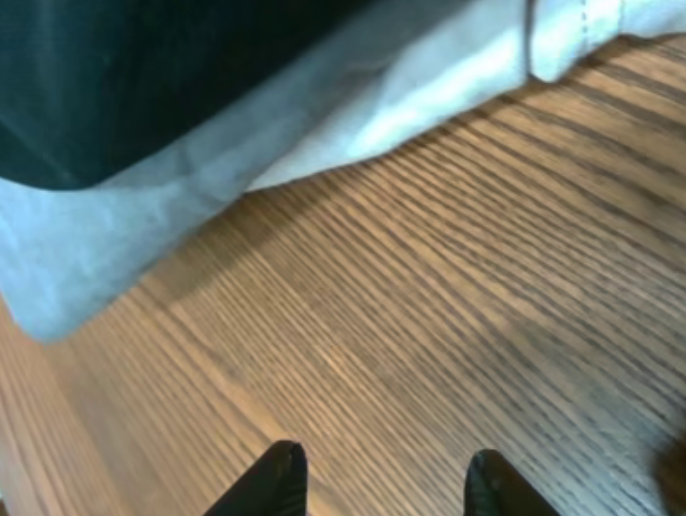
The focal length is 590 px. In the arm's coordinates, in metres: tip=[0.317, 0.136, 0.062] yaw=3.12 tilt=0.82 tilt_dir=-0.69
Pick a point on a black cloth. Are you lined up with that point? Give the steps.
Black cloth: pixel (70, 49)
Where the gripper would land if it went straight down: (557, 405)
Offset right in the picture ~ -0.045 m
Offset up in the picture ~ 0.071 m
Picture right, in the arm's axes = (cos(yaw), sin(yaw)) = (cos(3.12), sin(3.12)) = (-1.000, 0.022)
Picture up, in the arm's axes = (-sin(yaw), cos(yaw)) = (-0.022, -1.000)
Move = offset right * picture right + offset up * picture up = -0.045 * (-1.000, 0.022) + 0.071 * (-0.022, -1.000) = (0.043, -0.072) m
Target = tip + move = (0.317, 0.136) + (0.043, -0.072) = (0.360, 0.064) m
Length of the move = sqrt(0.043**2 + (-0.072)**2) = 0.084 m
Lined up (within 0.02 m)? 0.084 >= 0.02, so no
